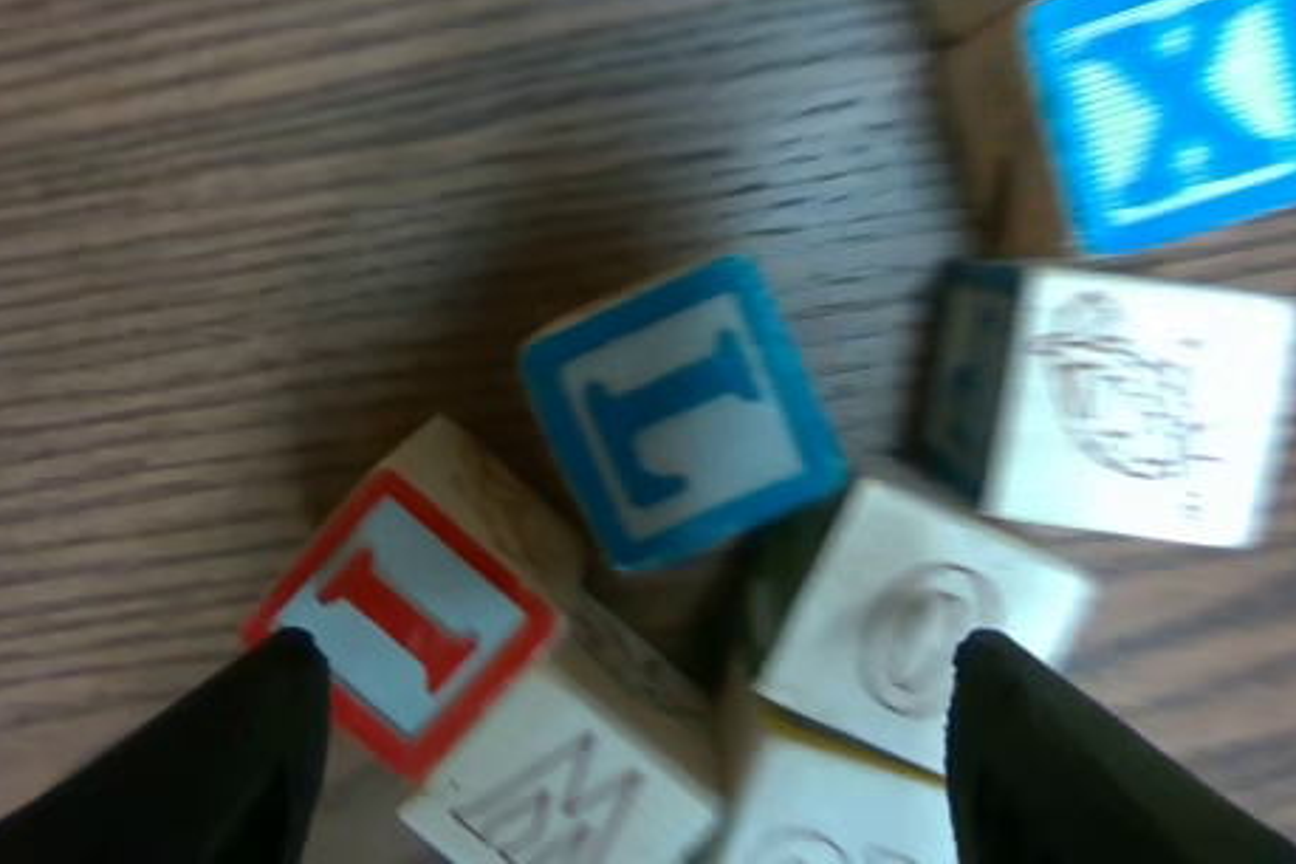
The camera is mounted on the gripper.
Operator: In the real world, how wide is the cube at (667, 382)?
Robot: Just about 1.2in.
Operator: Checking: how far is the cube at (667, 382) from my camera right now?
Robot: It's roughly 4.1in from the lens.
